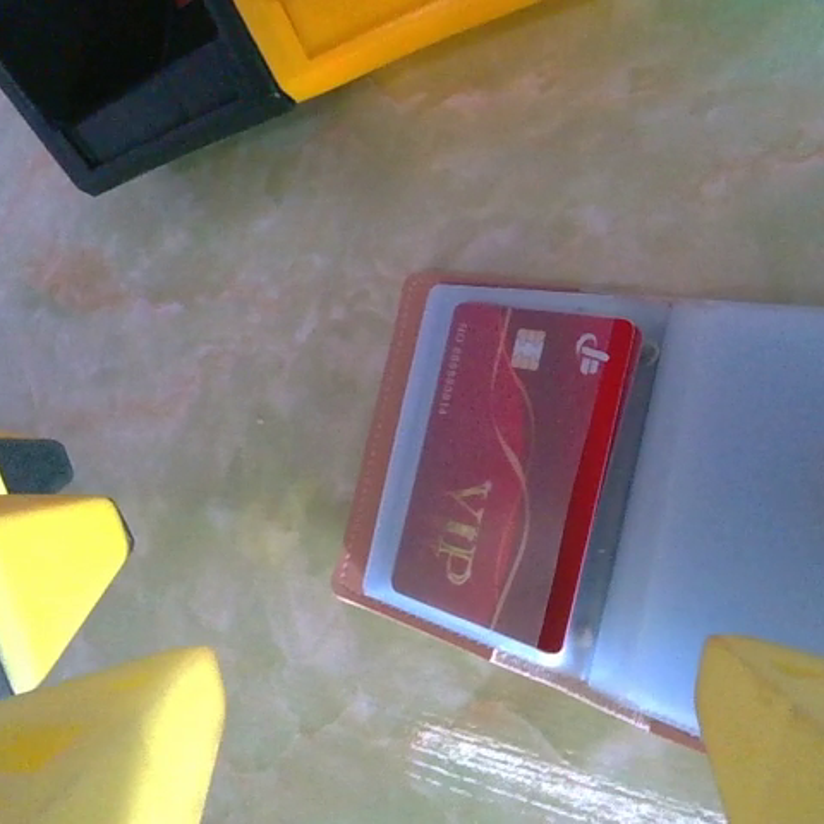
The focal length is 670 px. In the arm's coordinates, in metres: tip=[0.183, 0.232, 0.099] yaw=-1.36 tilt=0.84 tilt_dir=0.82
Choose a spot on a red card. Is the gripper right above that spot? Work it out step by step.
Red card: pixel (521, 466)
Where the gripper would land: (633, 626)
Error right in the image ≈ -0.027 m
Error up in the image ≈ 0.041 m
Image right, in the arm's axes = (cos(yaw), sin(yaw)) = (cos(-1.36), sin(-1.36)) = (0.209, -0.978)
Image up, in the arm's axes = (-sin(yaw), cos(yaw)) = (0.978, 0.209)
Move = error right × image right + error up × image up = -0.027 × (0.209, -0.978) + 0.041 × (0.978, 0.209) = (0.034, 0.035) m
New position = tip + move = (0.183, 0.232) + (0.034, 0.035) = (0.217, 0.267) m
Distance to move = √(0.034² + 0.035²) = 0.049 m
Lined up (within 0.02 m)? 0.049 ≥ 0.02, so no
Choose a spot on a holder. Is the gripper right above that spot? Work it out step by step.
Holder: pixel (787, 483)
Where the gripper would land: (633, 626)
Error right in the image ≈ 0.036 m
Error up in the image ≈ 0.030 m
Image right, in the arm's axes = (cos(yaw), sin(yaw)) = (cos(-1.36), sin(-1.36)) = (0.209, -0.978)
Image up, in the arm's axes = (-sin(yaw), cos(yaw)) = (0.978, 0.209)
Move = error right × image right + error up × image up = 0.036 × (0.209, -0.978) + 0.030 × (0.978, 0.209) = (0.037, -0.029) m
New position = tip + move = (0.183, 0.232) + (0.037, -0.029) = (0.220, 0.203) m
Distance to move = √(0.037² + (-0.029)²) = 0.047 m
Lined up (within 0.02 m)? 0.047 ≥ 0.02, so no
